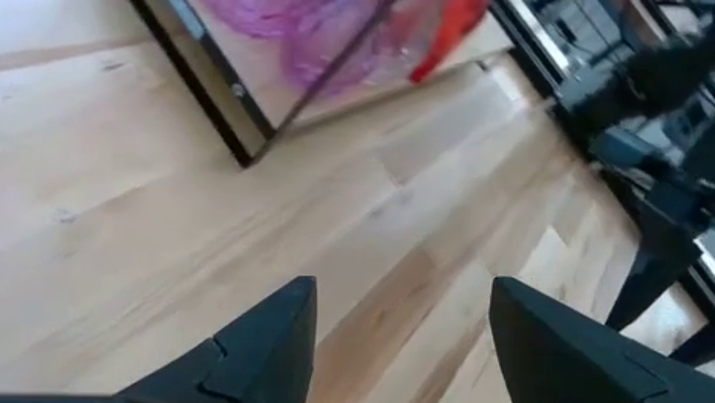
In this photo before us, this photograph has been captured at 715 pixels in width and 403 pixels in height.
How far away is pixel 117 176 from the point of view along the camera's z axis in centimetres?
27.6

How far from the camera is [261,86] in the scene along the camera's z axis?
30.9cm

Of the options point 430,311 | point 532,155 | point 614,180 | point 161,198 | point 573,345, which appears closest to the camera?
point 573,345

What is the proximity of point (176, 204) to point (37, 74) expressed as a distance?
102 millimetres

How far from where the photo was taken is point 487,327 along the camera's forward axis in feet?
1.317

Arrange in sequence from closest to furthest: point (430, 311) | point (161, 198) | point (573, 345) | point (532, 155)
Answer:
1. point (573, 345)
2. point (161, 198)
3. point (430, 311)
4. point (532, 155)

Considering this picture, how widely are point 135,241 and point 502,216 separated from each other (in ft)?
1.134

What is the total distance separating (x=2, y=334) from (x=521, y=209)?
449mm

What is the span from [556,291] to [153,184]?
1.267 feet

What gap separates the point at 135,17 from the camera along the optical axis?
1.095 ft

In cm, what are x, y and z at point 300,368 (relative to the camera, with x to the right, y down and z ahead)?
(-1.0, 3.0, 8.8)

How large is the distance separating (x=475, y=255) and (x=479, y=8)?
203mm

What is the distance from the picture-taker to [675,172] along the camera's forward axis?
10.35 inches

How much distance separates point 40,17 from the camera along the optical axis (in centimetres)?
29.3

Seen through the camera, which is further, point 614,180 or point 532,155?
point 614,180

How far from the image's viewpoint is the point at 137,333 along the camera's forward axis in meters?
0.245

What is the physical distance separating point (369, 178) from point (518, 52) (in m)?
0.405

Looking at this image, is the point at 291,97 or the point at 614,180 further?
the point at 614,180

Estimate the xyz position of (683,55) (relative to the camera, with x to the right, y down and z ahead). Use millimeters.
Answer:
(377, -168, 564)

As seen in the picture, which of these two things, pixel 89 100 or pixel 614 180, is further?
pixel 614 180

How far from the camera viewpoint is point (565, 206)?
0.583 meters

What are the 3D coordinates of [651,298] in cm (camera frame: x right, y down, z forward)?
(16.6, 5.4, 27.3)

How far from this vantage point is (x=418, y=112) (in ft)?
1.596
